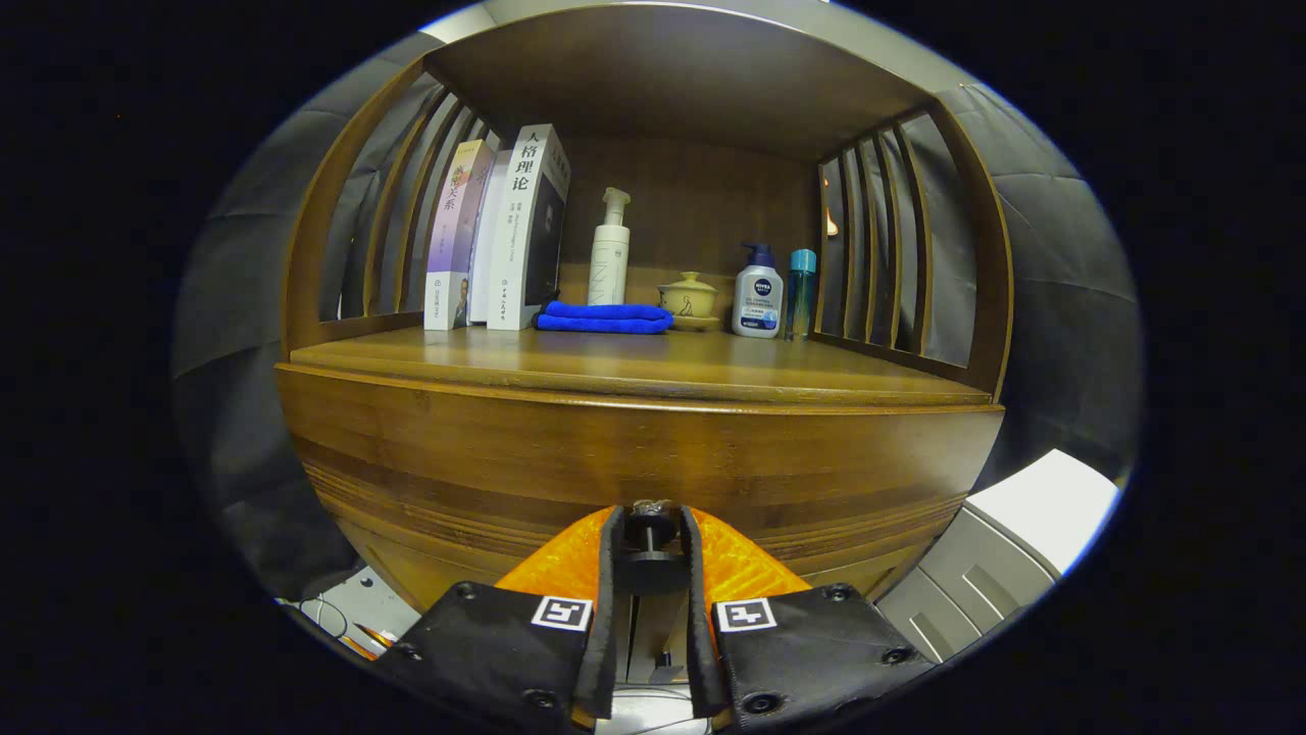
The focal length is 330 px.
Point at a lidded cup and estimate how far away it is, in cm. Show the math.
Pixel: (689, 296)
Edges: (660, 302), (715, 300)
Size in pixels = sqrt((715 - 660)^2 + (302 - 300)^2) = 55 px
Physical size ≈ 6.6 cm
Depth = focal length * physical size / size in pixels = 330 * 6.6 / 55 = 39.6 cm
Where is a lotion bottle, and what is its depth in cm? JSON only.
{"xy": [758, 293], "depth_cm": 38.5}
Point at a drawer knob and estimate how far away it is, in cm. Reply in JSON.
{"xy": [652, 523], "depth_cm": 13.9}
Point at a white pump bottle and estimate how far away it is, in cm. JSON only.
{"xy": [611, 253], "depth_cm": 35.0}
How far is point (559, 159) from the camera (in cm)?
30.9
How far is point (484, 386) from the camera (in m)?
0.143
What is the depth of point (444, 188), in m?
0.223
